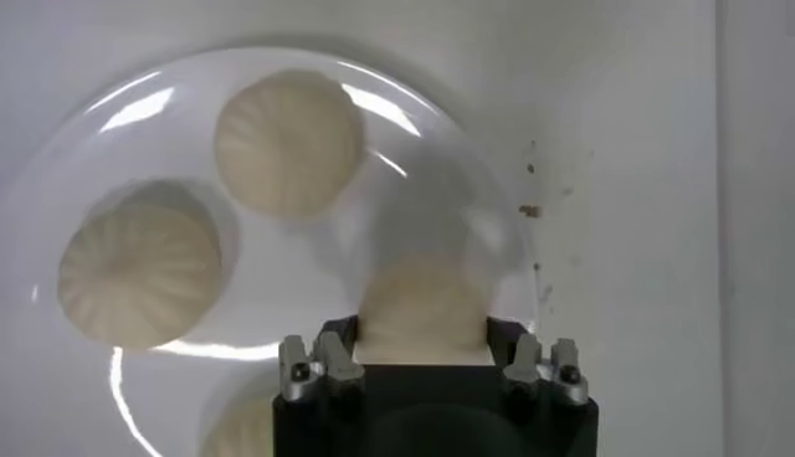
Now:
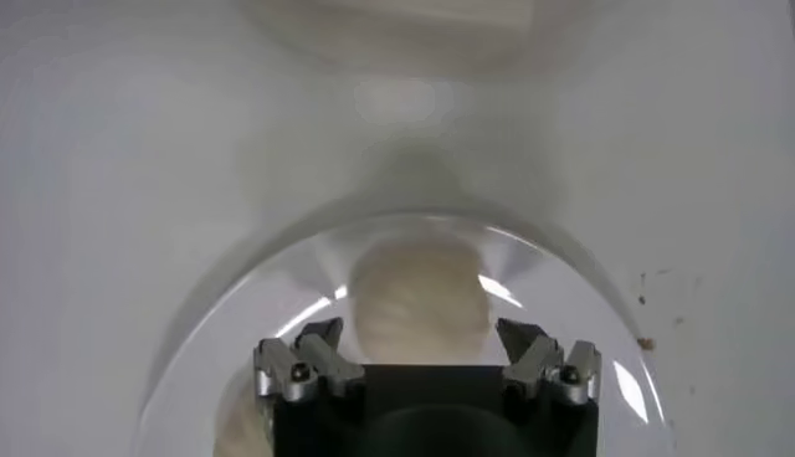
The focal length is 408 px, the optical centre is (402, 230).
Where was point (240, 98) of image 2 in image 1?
out of view
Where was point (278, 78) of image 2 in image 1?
out of view
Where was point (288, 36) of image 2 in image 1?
out of view
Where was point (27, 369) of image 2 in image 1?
out of view
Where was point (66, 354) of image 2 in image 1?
out of view
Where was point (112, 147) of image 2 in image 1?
out of view
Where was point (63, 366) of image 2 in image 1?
out of view
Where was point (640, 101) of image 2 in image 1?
out of view
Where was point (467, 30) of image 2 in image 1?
out of view
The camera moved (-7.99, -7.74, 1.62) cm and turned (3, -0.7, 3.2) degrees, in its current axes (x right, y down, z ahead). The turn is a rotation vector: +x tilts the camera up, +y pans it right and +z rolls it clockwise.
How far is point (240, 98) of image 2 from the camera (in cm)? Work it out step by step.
Match in image 1: out of view, so can't triangulate
Depth ≈ 25.5 cm
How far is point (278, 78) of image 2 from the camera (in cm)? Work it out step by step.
Match in image 1: out of view, so can't triangulate
Depth ≈ 25.9 cm
